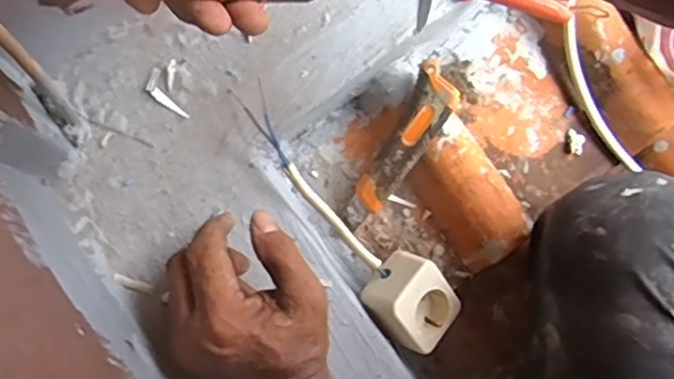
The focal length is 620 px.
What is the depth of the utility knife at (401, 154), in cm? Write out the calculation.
Opposite edges: (439, 65), (351, 228)
Real size across the view ≈ 15.7 cm
Apparent size = √((439 − 351)² + (228 − 65)²) = 185 px
Depth = focal length × real size / apparent size = 620 × 15.7 / 185 = 52.6 cm
